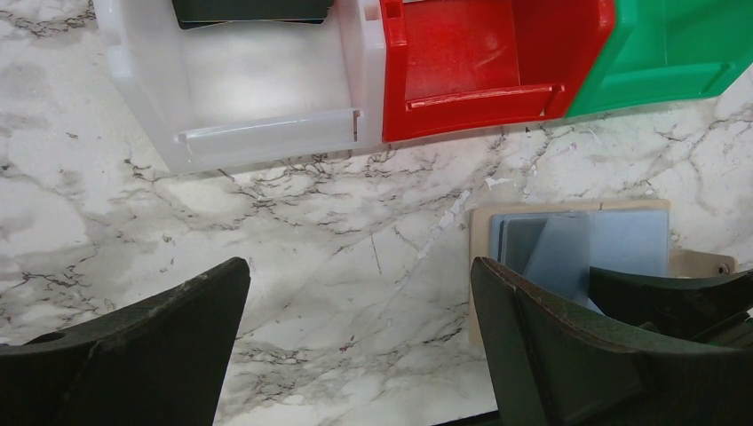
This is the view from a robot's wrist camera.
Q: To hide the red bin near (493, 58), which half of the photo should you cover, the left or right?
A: Right
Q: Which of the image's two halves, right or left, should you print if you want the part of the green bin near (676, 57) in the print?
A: Right
